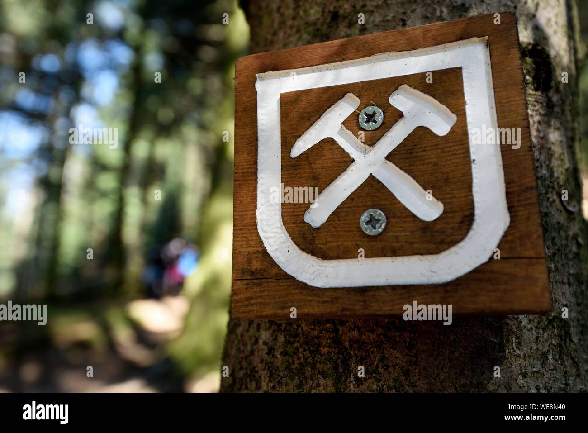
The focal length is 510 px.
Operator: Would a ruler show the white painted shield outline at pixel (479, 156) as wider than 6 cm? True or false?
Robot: true
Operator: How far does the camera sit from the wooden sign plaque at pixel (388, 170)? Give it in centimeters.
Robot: 19.0 cm
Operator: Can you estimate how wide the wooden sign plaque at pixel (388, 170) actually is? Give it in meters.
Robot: 0.114 m
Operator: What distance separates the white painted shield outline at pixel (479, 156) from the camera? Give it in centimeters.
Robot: 18.1 cm
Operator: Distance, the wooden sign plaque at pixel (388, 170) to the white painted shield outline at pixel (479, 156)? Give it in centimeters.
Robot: 3.2 cm
